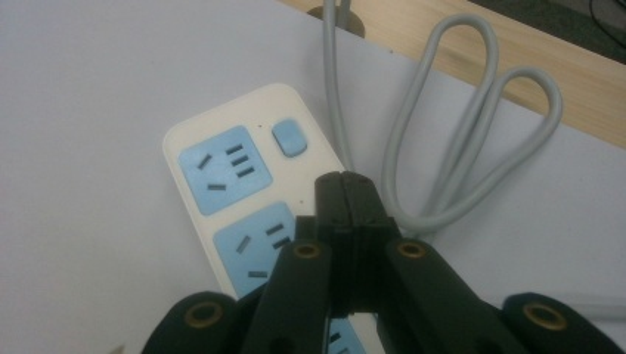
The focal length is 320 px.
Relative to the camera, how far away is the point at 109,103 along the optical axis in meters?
0.188

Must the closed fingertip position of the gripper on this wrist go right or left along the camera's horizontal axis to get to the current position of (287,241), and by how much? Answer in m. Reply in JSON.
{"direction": "left", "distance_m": 0.019}

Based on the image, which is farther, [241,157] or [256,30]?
[256,30]

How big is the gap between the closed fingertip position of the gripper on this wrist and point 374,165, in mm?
80

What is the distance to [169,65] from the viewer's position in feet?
0.655

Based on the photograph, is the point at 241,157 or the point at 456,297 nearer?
the point at 456,297

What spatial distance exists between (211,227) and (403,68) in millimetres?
157

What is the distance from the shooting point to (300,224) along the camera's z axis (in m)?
0.086

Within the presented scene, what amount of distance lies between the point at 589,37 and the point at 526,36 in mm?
1379

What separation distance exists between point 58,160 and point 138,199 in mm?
52

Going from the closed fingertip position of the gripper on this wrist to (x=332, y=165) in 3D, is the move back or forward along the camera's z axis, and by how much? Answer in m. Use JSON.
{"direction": "forward", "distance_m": 0.033}

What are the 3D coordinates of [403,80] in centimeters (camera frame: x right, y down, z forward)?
(5.9, -6.3, 20.8)

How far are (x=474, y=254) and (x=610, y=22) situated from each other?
1626 millimetres

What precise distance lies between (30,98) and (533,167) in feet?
0.984

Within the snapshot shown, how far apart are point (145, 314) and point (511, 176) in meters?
0.210

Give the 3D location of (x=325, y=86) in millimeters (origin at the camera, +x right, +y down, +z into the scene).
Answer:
(7, -51, 182)

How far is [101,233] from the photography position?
16.3 cm

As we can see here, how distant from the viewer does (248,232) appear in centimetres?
13.7

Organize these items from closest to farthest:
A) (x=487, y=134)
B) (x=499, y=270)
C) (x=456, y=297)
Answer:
1. (x=456, y=297)
2. (x=499, y=270)
3. (x=487, y=134)

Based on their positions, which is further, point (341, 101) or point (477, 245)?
point (341, 101)

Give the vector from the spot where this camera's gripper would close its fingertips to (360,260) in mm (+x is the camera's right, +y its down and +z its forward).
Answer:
(3, 14, -34)

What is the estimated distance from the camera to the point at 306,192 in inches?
5.59

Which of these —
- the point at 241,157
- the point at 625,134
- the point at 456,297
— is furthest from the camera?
the point at 625,134

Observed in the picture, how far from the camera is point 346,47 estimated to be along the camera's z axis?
8.43 inches

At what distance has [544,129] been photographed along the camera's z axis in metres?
0.193

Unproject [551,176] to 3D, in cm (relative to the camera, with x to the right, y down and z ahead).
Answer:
(14.2, 0.0, 18.9)

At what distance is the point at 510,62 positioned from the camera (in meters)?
0.250
